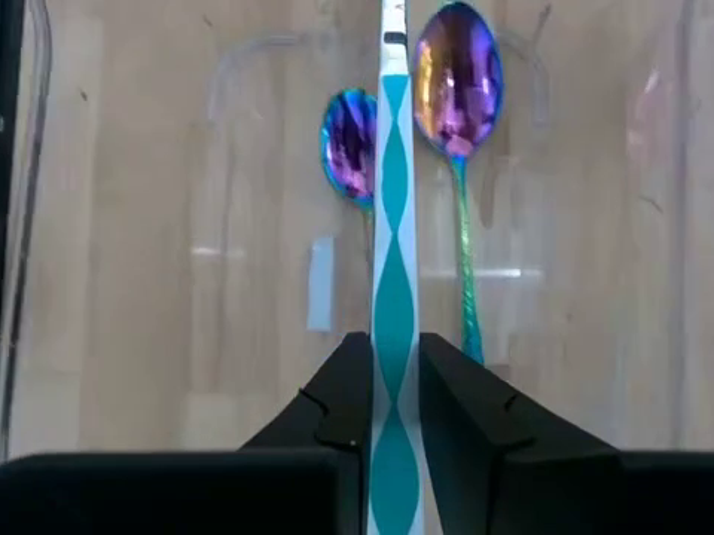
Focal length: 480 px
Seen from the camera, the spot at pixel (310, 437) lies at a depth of 6cm.
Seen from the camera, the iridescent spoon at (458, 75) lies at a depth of 18cm.
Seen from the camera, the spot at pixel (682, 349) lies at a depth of 18cm.
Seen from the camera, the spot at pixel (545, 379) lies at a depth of 19cm.
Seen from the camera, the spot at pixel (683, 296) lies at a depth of 18cm.
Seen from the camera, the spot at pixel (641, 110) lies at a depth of 19cm.
